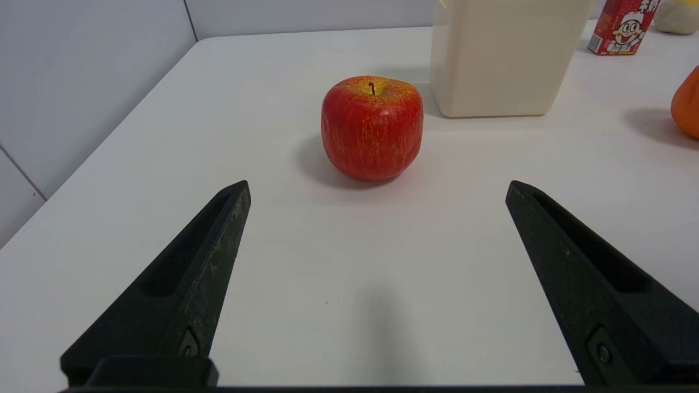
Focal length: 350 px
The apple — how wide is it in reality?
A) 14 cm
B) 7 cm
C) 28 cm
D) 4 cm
B
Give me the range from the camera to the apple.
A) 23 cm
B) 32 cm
A
